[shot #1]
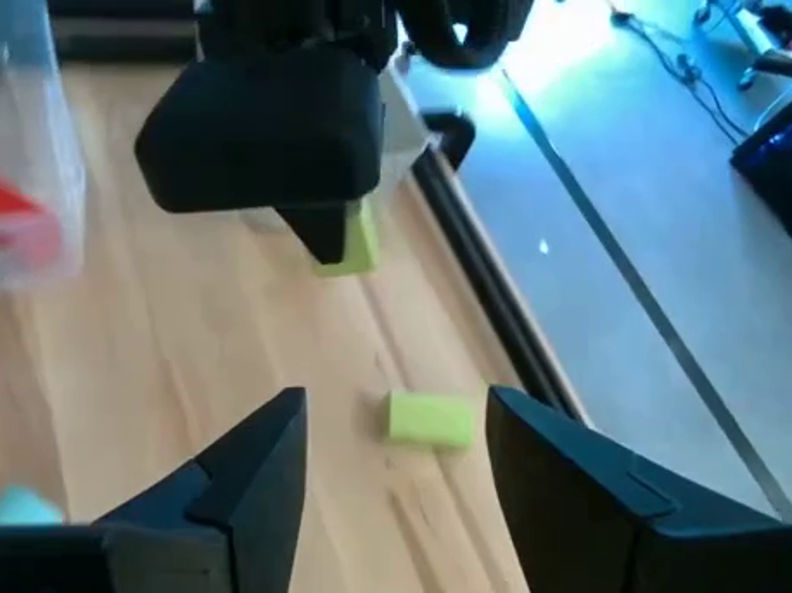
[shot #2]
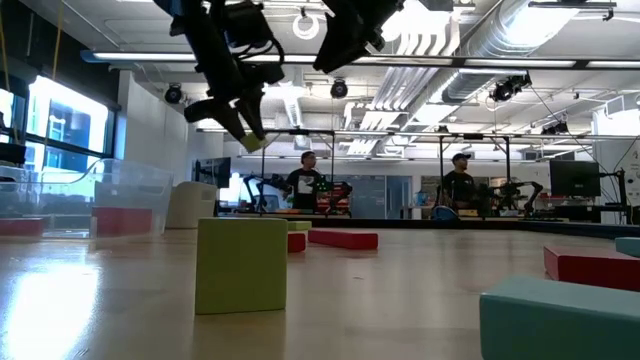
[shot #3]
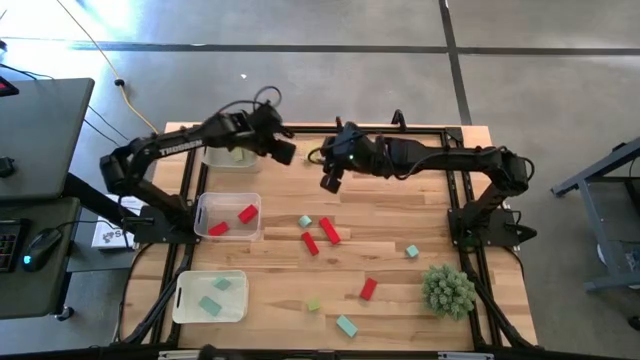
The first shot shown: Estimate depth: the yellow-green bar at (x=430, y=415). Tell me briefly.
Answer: It's 38.1 cm away.
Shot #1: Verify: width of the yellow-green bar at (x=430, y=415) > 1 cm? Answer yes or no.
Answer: Yes
